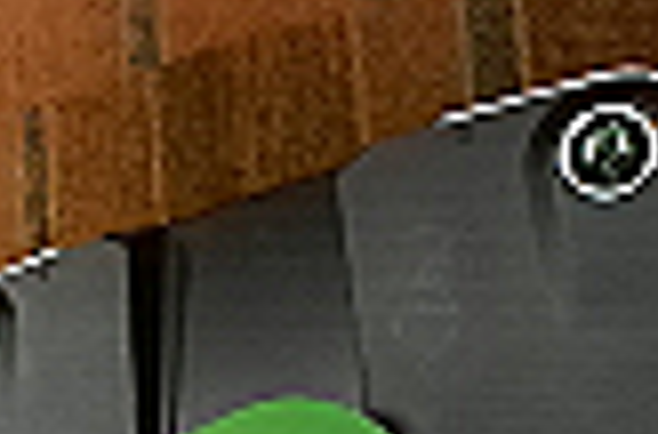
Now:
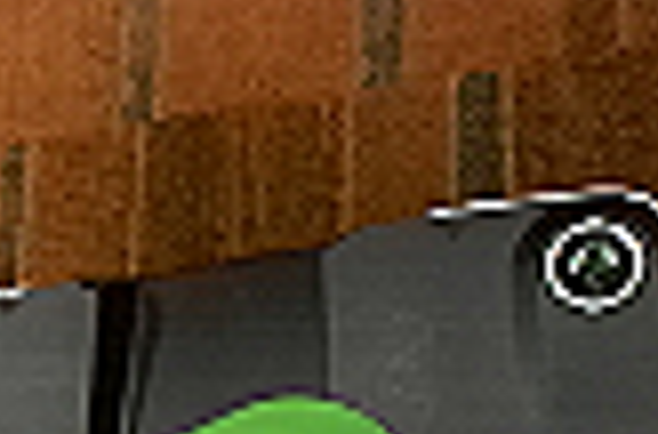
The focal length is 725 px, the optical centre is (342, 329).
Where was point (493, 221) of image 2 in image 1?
[510, 117]
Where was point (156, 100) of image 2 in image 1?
[162, 43]
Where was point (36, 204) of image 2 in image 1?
[60, 166]
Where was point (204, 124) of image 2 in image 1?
[211, 61]
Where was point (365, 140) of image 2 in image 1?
[373, 54]
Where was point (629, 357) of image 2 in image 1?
[654, 240]
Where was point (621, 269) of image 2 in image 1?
[636, 153]
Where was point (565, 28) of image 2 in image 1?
out of view
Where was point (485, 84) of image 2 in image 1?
out of view
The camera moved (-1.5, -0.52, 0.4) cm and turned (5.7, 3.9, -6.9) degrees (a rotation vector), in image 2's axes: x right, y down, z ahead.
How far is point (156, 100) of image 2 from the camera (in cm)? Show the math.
Match in image 1: (162, 43)
Lens distortion: small
Without the rotation = (162, 43) rotated by (-5.7, -3.9, 6.9) degrees = (147, 97)
Disparity in x = 147 − 156 = -9 px, too small to triangulate
Depth ≈ 90.3 cm
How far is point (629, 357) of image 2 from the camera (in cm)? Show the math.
Match in image 1: (654, 240)
Lens distortion: small
Without the rotation = (654, 240) rotated by (-5.7, -3.9, 6.9) degrees = (600, 348)
Disparity in x = 600 − 629 = -29 px
Pixels from centre = 600 − 342 = 258 px
Depth = (focal length × move right − pixels from centre × move ahead) / disparity = (725 × (-1.5) − 258 × 0.4) / (-29) = (-1087.5 − 103.2) / (-29) = -1190.7 / (-29) = 41.1 cm
